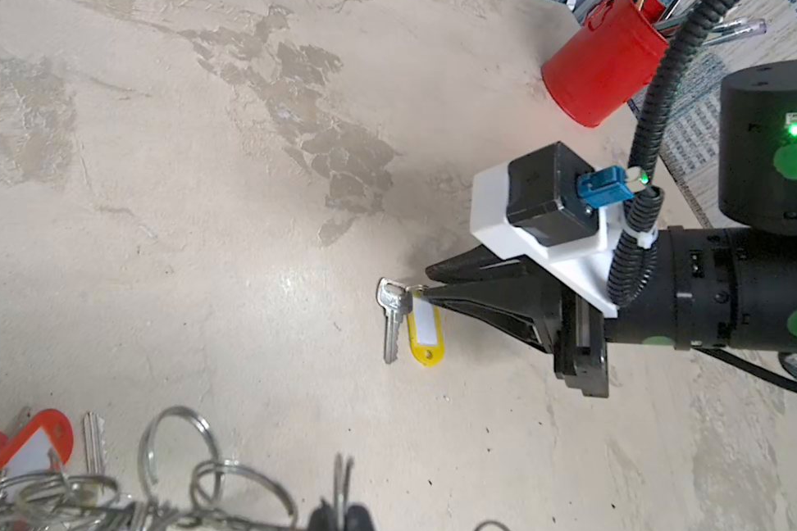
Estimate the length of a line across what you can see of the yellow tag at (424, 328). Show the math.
Physical size ≈ 4.4 cm
Opposite edges: (421, 293), (429, 365)
Size in pixels = √((429 − 421)² + (365 − 293)²) = 72 px
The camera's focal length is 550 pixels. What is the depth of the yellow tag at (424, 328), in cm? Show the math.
Depth = focal length × physical size / size in pixels = 550 × 4.4 / 72 = 33.6 cm
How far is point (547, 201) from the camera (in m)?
0.23
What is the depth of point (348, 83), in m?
0.44
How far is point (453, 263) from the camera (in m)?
0.34
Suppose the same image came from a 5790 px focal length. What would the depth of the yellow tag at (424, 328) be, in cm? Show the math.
Depth = focal length × physical size / size in pixels = 5790 × 4.4 / 72 = 353.8 cm
